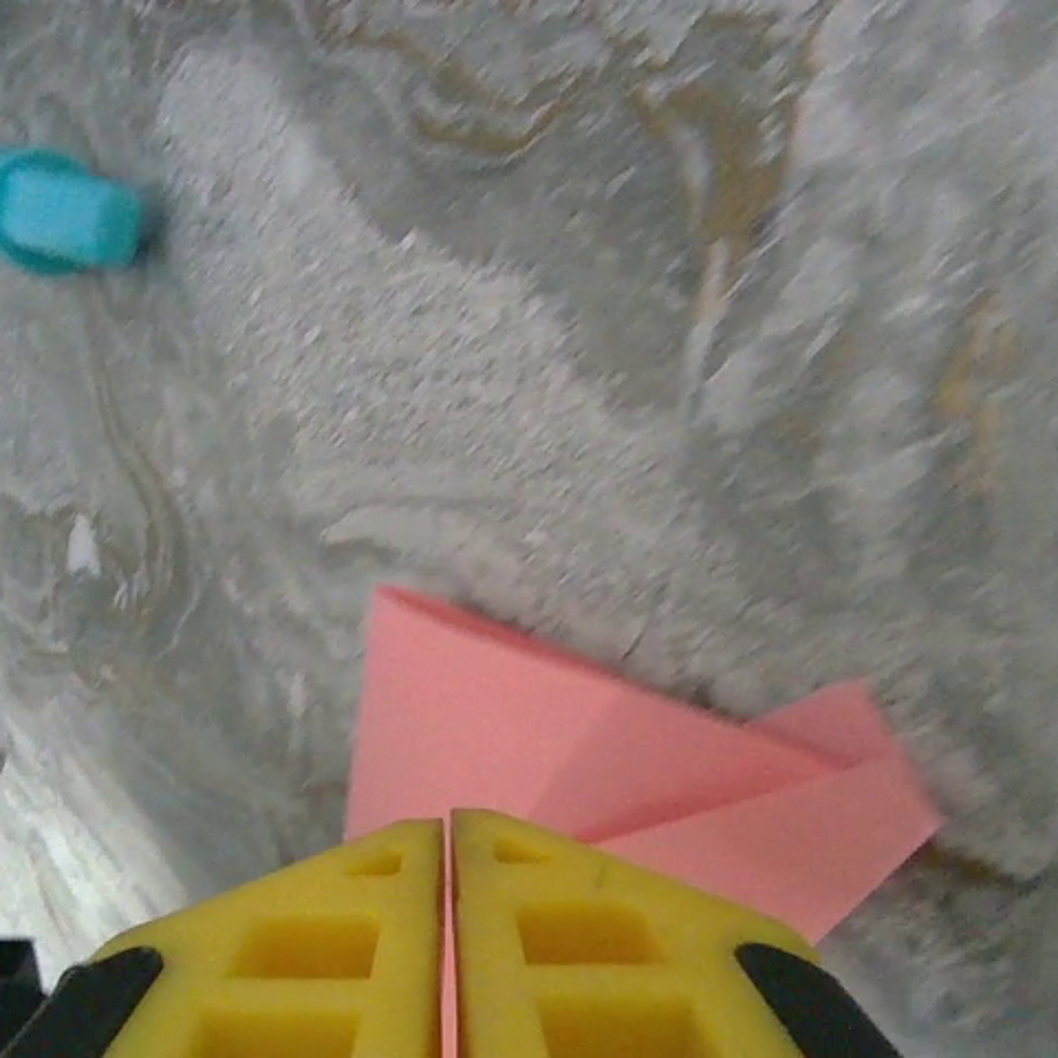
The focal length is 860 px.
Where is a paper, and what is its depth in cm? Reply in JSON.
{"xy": [785, 814], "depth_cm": 9.5}
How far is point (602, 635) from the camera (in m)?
0.12
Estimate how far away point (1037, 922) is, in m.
0.09
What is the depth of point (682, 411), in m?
0.11
